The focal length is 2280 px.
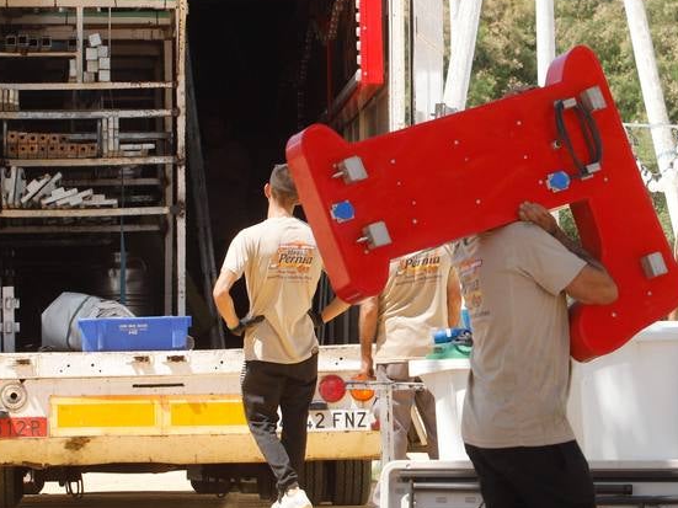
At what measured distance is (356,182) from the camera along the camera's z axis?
6.45 metres

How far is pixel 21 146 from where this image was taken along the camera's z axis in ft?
41.8

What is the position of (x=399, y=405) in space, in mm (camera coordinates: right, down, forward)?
(256, 641, 9682)

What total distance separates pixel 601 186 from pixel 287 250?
13.4 ft

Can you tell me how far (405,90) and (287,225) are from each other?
1.05 m

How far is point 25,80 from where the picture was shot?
13.4 m

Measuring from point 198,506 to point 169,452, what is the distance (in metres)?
1.49

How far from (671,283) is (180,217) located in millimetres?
6270

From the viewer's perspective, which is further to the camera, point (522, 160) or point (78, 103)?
point (78, 103)

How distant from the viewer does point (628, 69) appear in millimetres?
50800

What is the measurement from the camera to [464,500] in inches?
287

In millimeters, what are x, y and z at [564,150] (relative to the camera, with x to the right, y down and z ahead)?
(648, -298, 6557)

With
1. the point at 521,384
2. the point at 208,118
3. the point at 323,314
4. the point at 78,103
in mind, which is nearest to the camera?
the point at 521,384

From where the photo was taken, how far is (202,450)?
37.3 ft

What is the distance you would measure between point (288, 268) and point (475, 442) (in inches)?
166

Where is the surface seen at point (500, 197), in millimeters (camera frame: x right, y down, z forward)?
(455, -160, 6436)

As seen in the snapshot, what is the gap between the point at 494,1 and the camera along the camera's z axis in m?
54.5

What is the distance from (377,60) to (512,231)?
5223mm

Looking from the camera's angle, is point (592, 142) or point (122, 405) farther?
point (122, 405)

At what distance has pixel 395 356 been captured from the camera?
34.2 feet

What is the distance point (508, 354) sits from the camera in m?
6.29

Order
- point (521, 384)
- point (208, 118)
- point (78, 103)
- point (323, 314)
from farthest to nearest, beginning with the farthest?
1. point (208, 118)
2. point (78, 103)
3. point (323, 314)
4. point (521, 384)

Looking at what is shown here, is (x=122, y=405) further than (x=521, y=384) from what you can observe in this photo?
Yes
